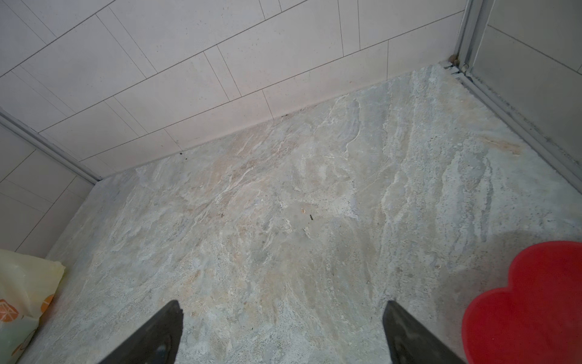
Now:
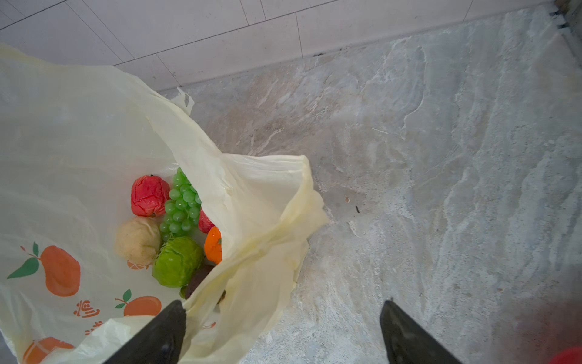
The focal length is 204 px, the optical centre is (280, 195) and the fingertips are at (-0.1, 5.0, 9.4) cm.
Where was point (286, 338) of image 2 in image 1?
[245, 344]
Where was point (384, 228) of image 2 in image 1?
[333, 229]
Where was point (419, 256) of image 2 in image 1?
[364, 248]
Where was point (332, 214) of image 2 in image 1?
[290, 224]
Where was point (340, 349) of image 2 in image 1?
[295, 347]
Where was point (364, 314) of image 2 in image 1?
[318, 308]
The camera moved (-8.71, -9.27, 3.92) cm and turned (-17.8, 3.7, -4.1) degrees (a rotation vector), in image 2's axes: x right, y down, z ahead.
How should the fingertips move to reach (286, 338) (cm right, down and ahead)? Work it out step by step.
In image 1: (245, 344)
Lens distortion: small
With the camera's turn undone = (245, 344) rotated by (17.8, -3.7, 4.1) degrees = (230, 261)
Disparity in y = 261 - 338 = -77 px
Pixels from centre = 261 - 195 = 66 px
Depth = (focal length * move down - pixels from centre * move ahead) / disparity = (204 * (-9.27) - 66 * 3.92) / (-77) = (-1891.08 - 258.72) / (-77) = -2149.8 / (-77) = 27.9 cm
Right of the camera ~ 0.8 cm
Down from the camera ~ 18.2 cm
From the fingertips = (right, down, depth) - fingertips = (0.8, 18.2, 27.9) - (-0.1, 5.0, 9.4) = (0.9, 13.2, 18.5) cm
Is that point where the fingertips would close? no
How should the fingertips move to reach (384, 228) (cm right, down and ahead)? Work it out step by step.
In image 1: (333, 229)
Lens distortion: small
With the camera's turn undone = (333, 229) rotated by (17.8, -3.7, 4.1) degrees = (319, 168)
Disparity in x = 319 - 384 = -65 px
Pixels from centre = 319 - 280 = 39 px
Depth = (focal length * move right - pixels from centre * move ahead) / disparity = (204 * (-8.71) - 39 * 3.92) / (-65) = (-1776.84 - 152.88) / (-65) = -1929.72 / (-65) = 29.7 cm
Right of the camera ~ 15.1 cm
Down from the camera ~ 4.5 cm
From the fingertips = (right, down, depth) - fingertips = (15.1, 4.5, 29.7) - (-0.1, 5.0, 9.4) = (15.2, -0.5, 20.3) cm
Is that point where the fingertips would close? no
